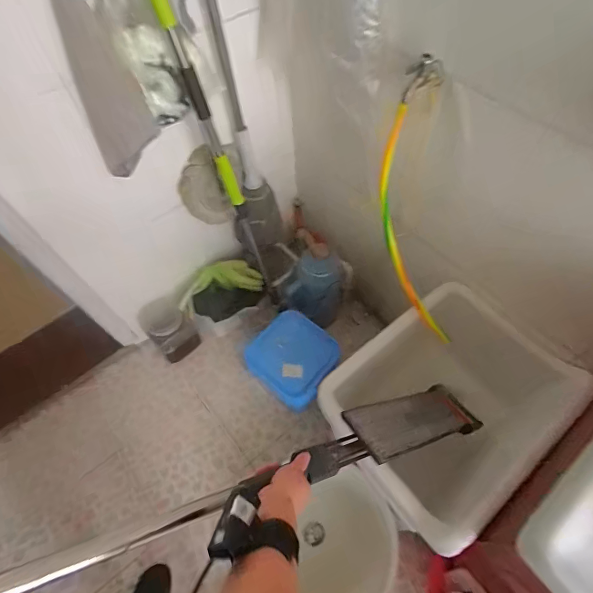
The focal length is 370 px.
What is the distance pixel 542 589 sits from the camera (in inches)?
30.45

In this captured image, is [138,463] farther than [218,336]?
No

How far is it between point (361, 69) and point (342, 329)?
86.8cm

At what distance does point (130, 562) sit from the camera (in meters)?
1.078

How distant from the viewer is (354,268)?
52.97 inches

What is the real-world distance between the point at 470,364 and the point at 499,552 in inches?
18.07

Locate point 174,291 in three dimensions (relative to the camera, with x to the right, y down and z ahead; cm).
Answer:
(-42.4, -1.7, 130.5)

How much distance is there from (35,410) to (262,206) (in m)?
1.065

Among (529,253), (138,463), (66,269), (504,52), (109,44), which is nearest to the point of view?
(109,44)

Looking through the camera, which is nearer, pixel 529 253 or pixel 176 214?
pixel 529 253

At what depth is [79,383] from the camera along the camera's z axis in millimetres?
1350

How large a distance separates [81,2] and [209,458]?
117.4 cm

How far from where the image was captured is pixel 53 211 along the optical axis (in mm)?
947

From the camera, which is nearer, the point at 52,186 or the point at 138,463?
the point at 52,186

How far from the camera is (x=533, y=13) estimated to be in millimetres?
871

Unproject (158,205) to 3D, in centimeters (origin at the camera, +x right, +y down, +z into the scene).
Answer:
(-39.4, -26.0, 106.6)

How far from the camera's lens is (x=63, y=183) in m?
0.901

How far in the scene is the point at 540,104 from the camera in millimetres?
1029

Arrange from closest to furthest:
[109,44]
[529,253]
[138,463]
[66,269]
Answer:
[109,44] → [529,253] → [66,269] → [138,463]

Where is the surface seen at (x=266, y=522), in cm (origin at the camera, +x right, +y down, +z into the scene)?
(-3.4, 25.8, 42.7)

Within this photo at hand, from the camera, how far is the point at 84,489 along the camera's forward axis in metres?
1.194

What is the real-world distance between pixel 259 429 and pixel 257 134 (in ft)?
2.993

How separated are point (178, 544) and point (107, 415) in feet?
1.585
